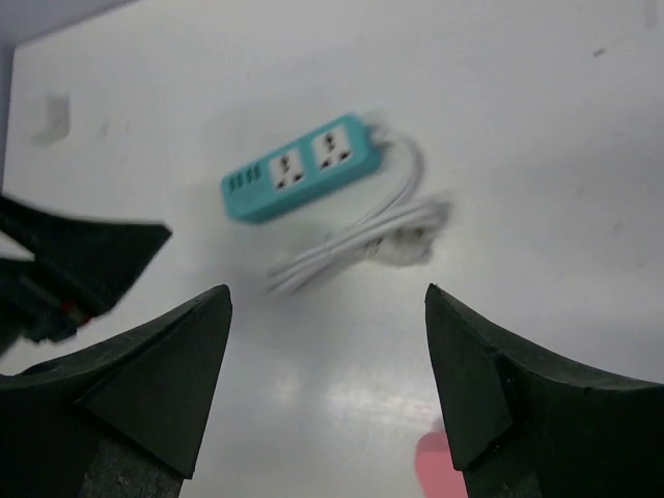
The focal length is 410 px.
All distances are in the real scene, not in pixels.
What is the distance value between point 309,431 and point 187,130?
1.189ft

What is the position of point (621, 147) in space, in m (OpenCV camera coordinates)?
(0.204, -0.072, 0.292)

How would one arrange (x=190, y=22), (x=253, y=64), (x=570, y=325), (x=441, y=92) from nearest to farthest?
1. (x=570, y=325)
2. (x=441, y=92)
3. (x=253, y=64)
4. (x=190, y=22)

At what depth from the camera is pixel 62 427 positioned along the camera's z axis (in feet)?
0.201

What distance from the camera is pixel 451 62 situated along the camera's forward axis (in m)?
0.351

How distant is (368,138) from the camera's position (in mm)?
365

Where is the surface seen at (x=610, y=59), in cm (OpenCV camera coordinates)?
(20.1, -13.9, 29.9)

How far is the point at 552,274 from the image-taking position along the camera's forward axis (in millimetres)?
305

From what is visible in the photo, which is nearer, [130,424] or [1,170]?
[130,424]

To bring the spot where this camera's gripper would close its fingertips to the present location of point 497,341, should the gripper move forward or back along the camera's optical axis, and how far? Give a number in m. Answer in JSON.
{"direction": "back", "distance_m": 0.057}

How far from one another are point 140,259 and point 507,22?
1.130ft

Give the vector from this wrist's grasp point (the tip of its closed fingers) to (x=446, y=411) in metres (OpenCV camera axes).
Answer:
(0.037, 0.030, -0.031)

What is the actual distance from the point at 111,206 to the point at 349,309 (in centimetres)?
36.3

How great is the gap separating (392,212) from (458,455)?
0.866ft

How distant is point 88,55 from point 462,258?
596 millimetres

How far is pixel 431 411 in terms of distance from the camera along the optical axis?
0.336 m

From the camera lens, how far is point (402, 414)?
1.137 feet

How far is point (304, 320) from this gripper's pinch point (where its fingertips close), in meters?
0.251

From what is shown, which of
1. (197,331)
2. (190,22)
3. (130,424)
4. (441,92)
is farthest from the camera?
(190,22)

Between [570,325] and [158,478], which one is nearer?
[158,478]

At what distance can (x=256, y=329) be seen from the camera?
1.367 ft

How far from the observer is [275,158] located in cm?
39.4

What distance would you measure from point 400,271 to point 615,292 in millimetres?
159

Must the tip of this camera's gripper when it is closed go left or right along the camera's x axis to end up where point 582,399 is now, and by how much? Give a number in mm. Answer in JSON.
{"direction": "right", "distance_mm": 37}

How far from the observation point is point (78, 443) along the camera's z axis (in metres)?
0.065

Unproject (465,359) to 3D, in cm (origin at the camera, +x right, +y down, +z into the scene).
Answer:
(3.1, 2.8, 10.0)

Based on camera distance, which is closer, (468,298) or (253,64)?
(468,298)
